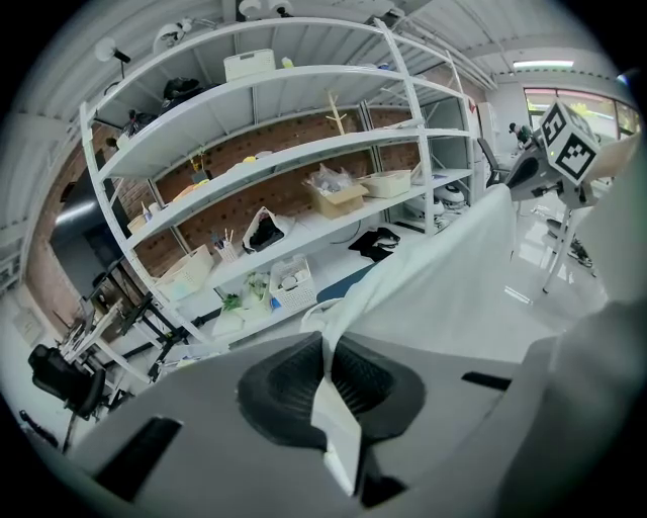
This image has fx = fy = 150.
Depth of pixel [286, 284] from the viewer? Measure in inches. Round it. 37
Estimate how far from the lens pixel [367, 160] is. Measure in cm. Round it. 137
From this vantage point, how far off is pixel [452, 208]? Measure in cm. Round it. 133
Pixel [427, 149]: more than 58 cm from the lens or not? yep
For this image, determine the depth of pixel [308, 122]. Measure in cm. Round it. 105
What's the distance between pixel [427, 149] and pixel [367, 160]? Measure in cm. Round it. 65
